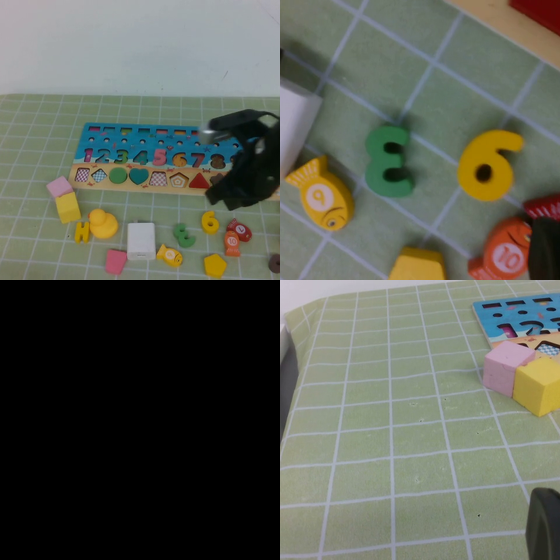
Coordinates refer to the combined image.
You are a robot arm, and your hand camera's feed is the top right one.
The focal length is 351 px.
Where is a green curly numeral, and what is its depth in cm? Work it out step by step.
Position in the image: (388, 161)
Endpoints: (389, 125), (389, 197)
Apparent size = 197 - 125 = 72 px
Real size ≈ 4.0 cm
Depth = focal length × real size / apparent size = 351 × 4.0 / 72 = 19.5 cm
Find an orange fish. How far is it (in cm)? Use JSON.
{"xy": [500, 257], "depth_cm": 19.2}
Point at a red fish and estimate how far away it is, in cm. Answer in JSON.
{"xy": [547, 205], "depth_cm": 18.8}
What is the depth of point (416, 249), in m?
0.207
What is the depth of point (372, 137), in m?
0.189
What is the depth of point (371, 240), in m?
0.210
